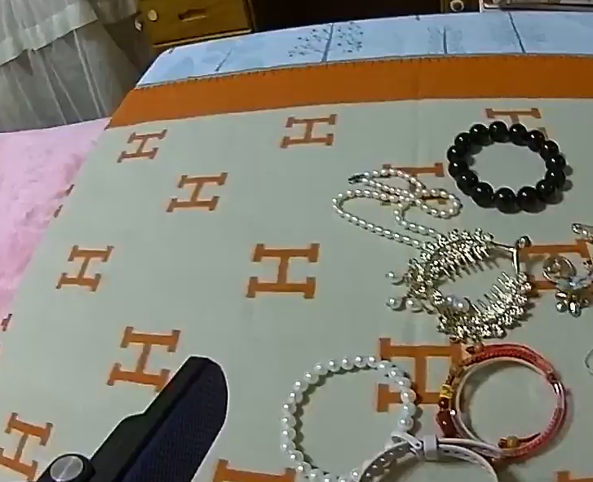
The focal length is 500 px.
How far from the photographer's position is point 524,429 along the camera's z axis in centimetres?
21.6

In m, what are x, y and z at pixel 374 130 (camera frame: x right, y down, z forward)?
(0.062, -0.091, 0.401)

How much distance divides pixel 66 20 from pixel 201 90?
1009 mm

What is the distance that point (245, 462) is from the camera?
0.810 ft

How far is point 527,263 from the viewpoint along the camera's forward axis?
28.0cm

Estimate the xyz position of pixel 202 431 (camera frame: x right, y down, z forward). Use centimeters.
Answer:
(-2.2, 4.0, 10.3)

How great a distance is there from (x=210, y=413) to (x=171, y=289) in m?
0.244

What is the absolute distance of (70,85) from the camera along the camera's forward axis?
4.531ft

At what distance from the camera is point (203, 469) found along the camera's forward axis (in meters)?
0.250

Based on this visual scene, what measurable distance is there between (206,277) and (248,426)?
11.3 cm

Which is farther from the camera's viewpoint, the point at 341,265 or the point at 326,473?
the point at 341,265

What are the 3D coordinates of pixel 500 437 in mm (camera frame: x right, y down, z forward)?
(95, 98, 218)

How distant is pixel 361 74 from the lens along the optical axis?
467 mm

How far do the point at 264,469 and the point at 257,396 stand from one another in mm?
43

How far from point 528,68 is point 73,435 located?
18.87 inches

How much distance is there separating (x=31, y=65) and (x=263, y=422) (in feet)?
4.960

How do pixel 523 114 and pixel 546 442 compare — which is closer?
pixel 546 442

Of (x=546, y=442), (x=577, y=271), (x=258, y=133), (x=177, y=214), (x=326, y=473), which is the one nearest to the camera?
(x=546, y=442)

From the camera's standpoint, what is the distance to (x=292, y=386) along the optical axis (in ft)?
0.886

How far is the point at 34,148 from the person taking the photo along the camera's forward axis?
82.1 cm

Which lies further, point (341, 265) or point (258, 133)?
point (258, 133)

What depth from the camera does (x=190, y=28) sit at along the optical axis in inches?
50.55

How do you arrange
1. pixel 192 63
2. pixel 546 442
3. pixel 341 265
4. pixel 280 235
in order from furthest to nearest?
pixel 192 63 > pixel 280 235 > pixel 341 265 > pixel 546 442
